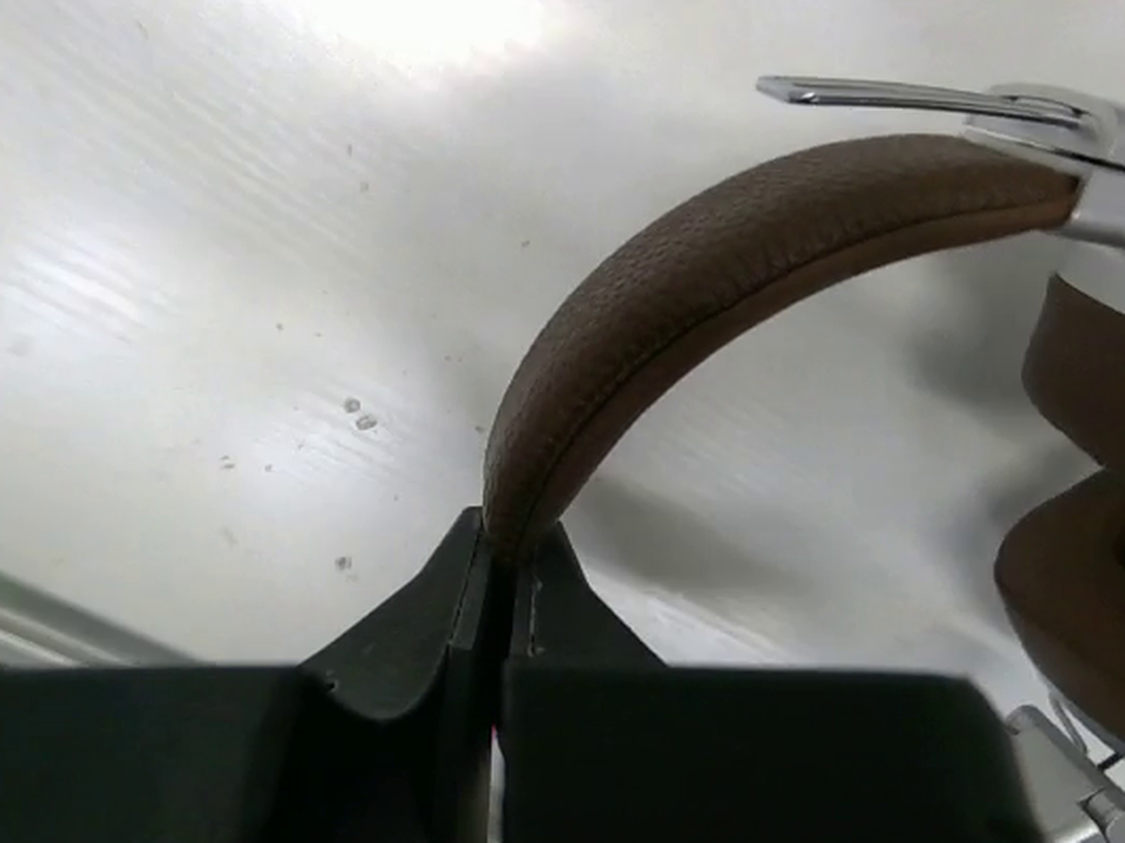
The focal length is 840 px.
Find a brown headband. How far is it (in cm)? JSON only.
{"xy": [816, 217], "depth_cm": 9.6}
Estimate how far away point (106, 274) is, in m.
0.19
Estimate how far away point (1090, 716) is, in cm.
15.7
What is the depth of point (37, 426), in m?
0.20
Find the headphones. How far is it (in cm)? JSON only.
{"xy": [1109, 577], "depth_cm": 15.6}
